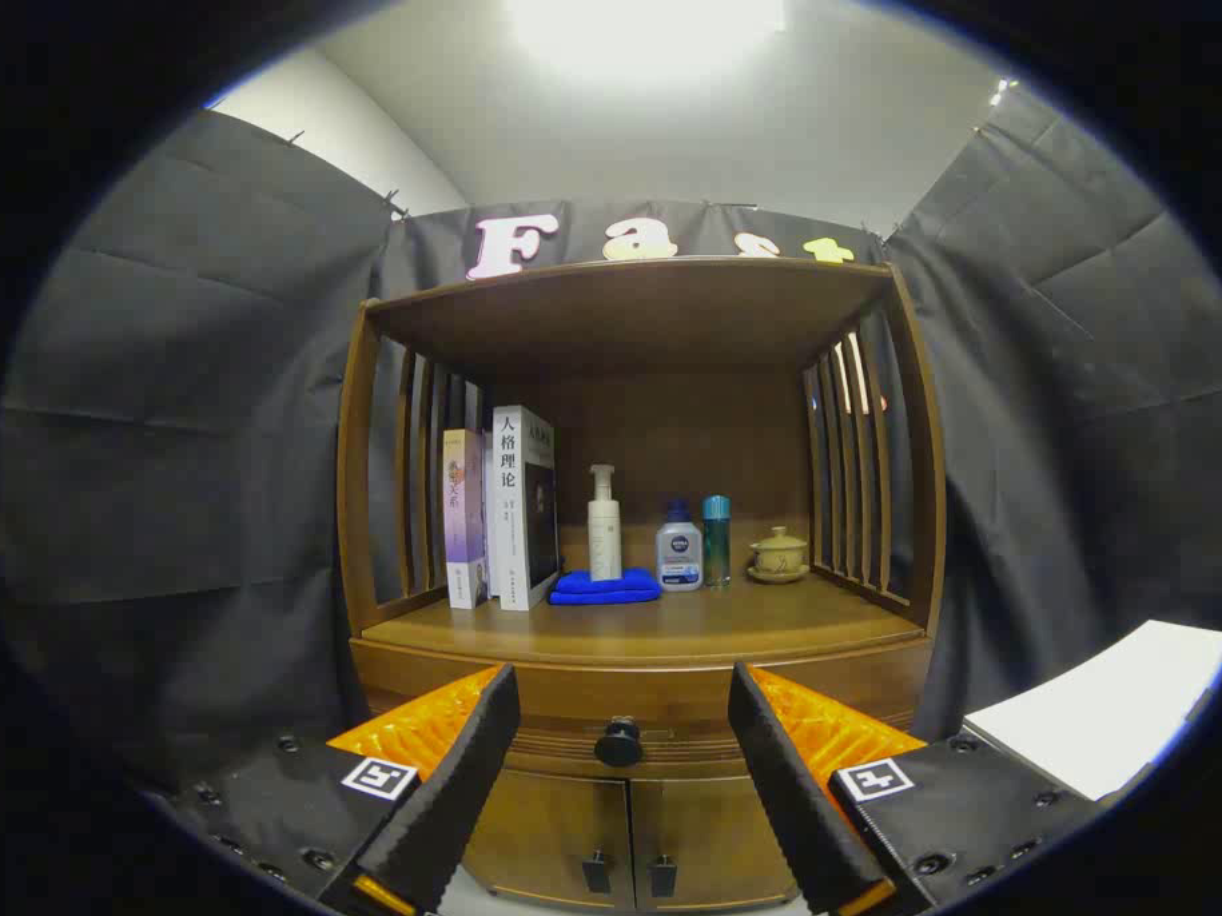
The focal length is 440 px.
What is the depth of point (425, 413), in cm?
50.3
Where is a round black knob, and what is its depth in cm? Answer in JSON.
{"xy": [616, 745], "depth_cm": 27.4}
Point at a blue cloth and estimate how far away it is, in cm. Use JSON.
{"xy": [633, 589], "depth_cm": 52.1}
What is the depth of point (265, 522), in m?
0.680
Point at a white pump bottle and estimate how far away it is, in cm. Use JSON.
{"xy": [604, 509], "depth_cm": 58.1}
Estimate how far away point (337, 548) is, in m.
0.820
